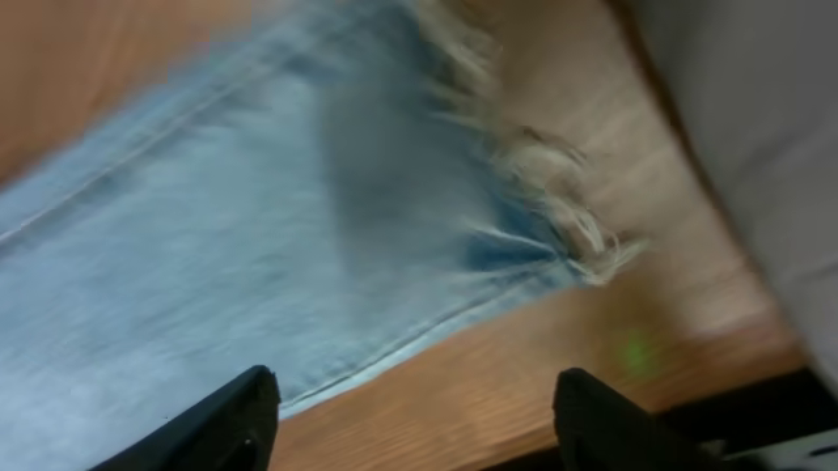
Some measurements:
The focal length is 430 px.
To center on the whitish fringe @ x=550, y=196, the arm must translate right.
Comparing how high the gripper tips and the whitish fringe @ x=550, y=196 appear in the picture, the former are lower.
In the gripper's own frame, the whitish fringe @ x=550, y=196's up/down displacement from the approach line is 2.3 cm up.
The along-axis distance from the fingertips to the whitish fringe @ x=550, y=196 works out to 6.5 cm.
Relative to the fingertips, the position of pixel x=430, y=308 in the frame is higher.
